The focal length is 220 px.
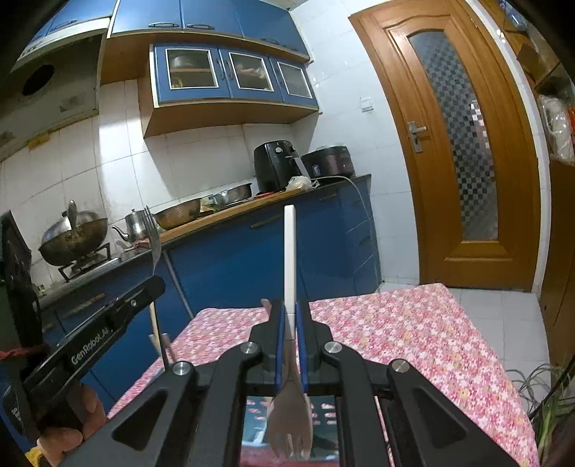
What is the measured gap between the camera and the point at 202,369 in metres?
0.071

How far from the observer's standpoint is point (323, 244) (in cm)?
102.0

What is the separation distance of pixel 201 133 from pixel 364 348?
4.219 ft

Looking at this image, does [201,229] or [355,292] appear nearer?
[201,229]

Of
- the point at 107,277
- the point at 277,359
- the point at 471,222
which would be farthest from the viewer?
the point at 471,222

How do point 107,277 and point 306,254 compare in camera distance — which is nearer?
point 107,277

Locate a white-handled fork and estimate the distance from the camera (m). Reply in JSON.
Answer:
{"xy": [289, 252], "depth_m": 0.141}

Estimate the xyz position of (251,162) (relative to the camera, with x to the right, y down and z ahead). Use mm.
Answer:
(-234, -562, 1326)

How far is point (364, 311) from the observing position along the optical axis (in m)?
0.373

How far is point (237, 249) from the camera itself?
707 millimetres

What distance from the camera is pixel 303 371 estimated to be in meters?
0.073

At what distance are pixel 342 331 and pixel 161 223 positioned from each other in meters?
0.740

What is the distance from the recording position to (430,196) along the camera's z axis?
1.070 meters

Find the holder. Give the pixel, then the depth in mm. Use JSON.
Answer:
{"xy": [325, 410], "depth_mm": 165}

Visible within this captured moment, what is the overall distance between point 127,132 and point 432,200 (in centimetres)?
171.5

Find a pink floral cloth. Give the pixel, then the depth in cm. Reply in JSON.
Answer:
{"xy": [413, 334], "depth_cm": 27.6}

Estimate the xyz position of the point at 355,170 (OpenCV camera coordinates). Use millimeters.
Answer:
(454, -535, 1367)

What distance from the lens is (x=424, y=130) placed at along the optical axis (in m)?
0.929

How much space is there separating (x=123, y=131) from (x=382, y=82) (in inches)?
57.97

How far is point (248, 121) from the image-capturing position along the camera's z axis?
4.058 feet
